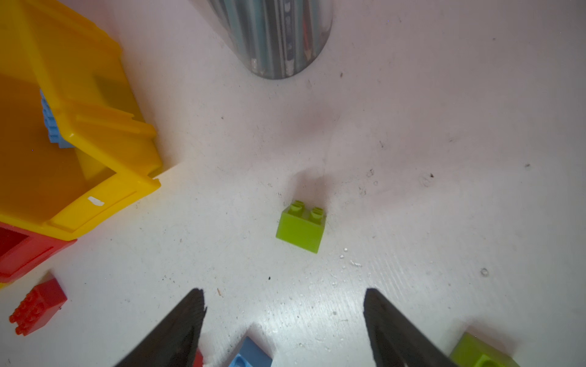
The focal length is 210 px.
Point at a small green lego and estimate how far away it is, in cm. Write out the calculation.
Location: (301, 227)
Opposite edges: (280, 218), (323, 232)
Size in the image = sqrt((323 - 280)^2 + (232 - 218)^2) = 45 px
True size ≈ 3.2 cm
Depth = focal length * true size / size in the image = 210 * 3.2 / 45 = 14.9 cm
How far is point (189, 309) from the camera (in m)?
0.08
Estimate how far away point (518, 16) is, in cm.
13.3
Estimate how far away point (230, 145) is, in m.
0.19
